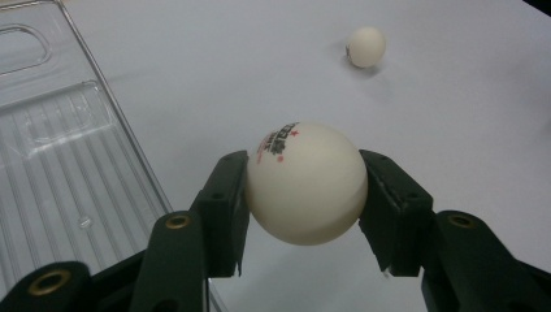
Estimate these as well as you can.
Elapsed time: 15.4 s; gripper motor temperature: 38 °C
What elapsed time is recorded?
The recorded elapsed time is 15.4 seconds.
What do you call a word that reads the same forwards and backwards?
A palindrome
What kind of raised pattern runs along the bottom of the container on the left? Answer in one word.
Ridges
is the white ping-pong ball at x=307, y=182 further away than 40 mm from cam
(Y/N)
Y
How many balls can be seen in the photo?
Two balls
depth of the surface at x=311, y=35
323 mm
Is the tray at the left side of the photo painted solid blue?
No, it's clear.
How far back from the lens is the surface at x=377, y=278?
197 mm
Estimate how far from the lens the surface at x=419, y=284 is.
199 mm
